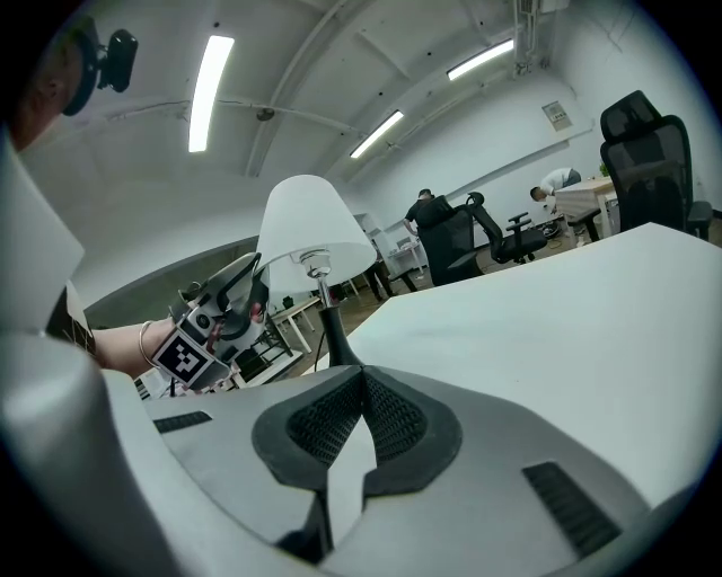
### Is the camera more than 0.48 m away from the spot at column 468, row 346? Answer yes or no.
no

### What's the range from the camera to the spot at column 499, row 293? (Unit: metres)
0.32

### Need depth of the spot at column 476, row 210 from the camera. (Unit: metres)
1.45

